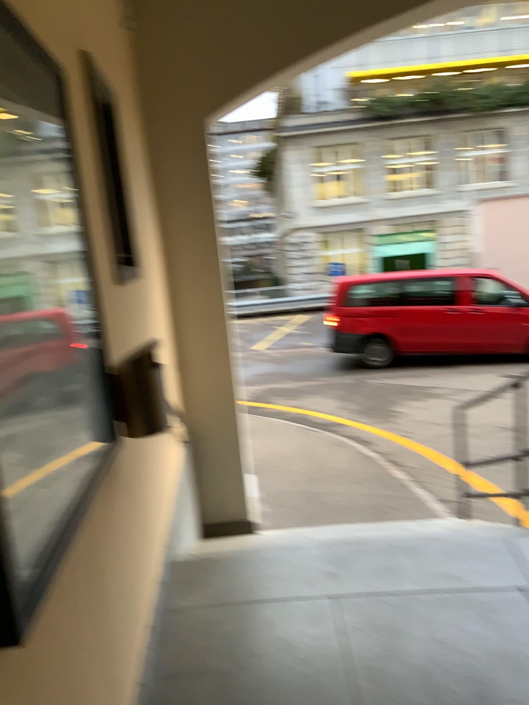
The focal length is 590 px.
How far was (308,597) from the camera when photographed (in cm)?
239

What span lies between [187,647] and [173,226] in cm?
302

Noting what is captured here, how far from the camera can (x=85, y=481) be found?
59.6 inches

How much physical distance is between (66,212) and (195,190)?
2.79m

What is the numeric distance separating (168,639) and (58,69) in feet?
6.85

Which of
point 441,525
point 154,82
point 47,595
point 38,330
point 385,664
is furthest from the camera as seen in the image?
point 154,82

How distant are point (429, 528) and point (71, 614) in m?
2.12

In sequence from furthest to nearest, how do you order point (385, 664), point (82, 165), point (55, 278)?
point (82, 165)
point (385, 664)
point (55, 278)

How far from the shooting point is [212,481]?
4695mm

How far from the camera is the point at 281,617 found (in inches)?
90.1

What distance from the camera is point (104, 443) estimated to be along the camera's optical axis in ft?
6.36

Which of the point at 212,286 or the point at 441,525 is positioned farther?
the point at 212,286

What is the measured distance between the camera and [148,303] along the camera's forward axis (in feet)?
13.1

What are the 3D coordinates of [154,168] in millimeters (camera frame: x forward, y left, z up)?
(4297, 798, 1295)

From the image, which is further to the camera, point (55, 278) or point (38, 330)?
point (55, 278)

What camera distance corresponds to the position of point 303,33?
4102 mm

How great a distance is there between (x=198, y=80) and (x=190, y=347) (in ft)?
6.38

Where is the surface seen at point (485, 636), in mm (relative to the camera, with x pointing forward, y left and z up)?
(2086, -788, -1037)

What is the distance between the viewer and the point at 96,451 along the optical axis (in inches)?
64.8

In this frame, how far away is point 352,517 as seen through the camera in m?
4.63

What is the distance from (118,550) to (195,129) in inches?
126

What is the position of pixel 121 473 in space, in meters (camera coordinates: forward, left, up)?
(2.28, 0.55, -0.50)

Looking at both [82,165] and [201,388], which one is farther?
[201,388]
